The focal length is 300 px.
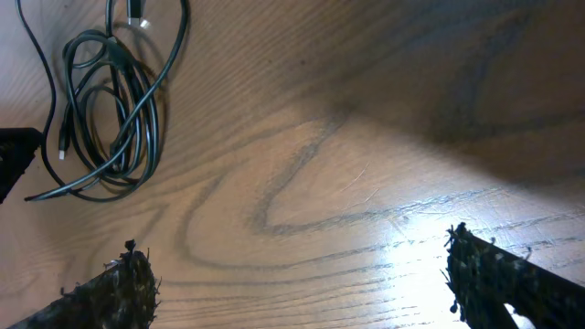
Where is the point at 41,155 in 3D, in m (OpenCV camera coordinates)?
(-0.324, -0.010, 0.383)

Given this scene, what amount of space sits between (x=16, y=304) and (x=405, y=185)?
72.7 centimetres

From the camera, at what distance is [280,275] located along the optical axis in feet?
0.689

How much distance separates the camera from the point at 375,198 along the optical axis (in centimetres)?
16.7

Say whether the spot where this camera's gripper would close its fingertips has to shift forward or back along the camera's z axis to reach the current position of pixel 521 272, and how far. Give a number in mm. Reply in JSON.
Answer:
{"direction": "back", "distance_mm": 30}

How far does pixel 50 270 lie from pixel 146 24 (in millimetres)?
408

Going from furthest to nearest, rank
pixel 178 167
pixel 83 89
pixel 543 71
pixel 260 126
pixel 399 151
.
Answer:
1. pixel 83 89
2. pixel 178 167
3. pixel 260 126
4. pixel 399 151
5. pixel 543 71

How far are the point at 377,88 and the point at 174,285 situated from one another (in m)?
0.251

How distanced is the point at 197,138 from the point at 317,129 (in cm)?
10.6

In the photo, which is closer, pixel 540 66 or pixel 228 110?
pixel 540 66

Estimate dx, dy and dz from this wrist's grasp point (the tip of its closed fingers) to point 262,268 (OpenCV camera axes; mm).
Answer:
(-20, 42, 123)

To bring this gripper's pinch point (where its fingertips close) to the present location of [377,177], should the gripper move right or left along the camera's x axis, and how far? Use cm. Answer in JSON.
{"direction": "right", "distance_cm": 4.9}

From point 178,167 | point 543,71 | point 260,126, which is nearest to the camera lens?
point 543,71

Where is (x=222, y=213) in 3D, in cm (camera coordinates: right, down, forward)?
(-5.3, 3.9, 23.2)

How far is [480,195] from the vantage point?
0.457 feet

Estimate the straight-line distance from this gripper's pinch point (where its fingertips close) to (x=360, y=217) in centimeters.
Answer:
8.8

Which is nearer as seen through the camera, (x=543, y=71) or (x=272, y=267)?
(x=543, y=71)

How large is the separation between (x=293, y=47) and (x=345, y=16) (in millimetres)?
35

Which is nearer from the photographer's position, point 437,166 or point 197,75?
point 437,166

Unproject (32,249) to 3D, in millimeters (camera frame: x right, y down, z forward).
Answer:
(-410, 138, 468)

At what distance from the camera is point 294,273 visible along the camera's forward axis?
20.3 centimetres

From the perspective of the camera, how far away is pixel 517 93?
12.7cm

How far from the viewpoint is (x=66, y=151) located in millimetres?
360

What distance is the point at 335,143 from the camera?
0.574 ft

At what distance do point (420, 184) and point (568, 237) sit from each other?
61 millimetres

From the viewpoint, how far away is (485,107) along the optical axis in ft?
0.439

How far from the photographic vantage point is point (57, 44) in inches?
13.38
